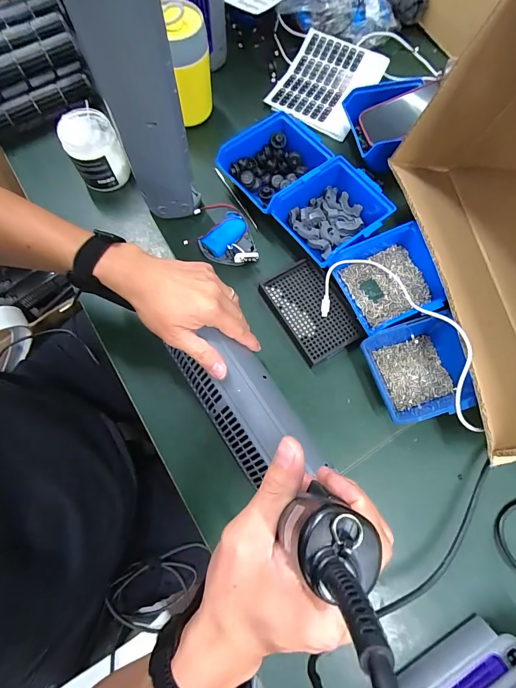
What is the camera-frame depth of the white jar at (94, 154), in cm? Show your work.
Edge pixels: (71, 110), (118, 189)
True span across the view ≈ 13.8 cm
Apparent span = √((118 − 71)² + (189 − 110)²) = 92 px
Focal length ≈ 330 px
Depth = focal length × true span / apparent span = 330 × 13.8 / 92 = 49.5 cm
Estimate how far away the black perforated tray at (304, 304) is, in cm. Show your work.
Edge pixels: (284, 271), (339, 352)
True span across the view ≈ 13.5 cm
Apparent span = √((339 − 284)² + (352 − 271)²) = 98 px
Depth = focal length × true span / apparent span = 330 × 13.5 / 98 = 45.5 cm
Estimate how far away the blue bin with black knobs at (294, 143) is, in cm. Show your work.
Edge pixels: (236, 186), (306, 125)
True span across the view ≈ 13.8 cm
Apparent span = √((306 − 236)² + (186 − 125)²) = 93 px
Depth = focal length × true span / apparent span = 330 × 13.8 / 93 = 49.0 cm
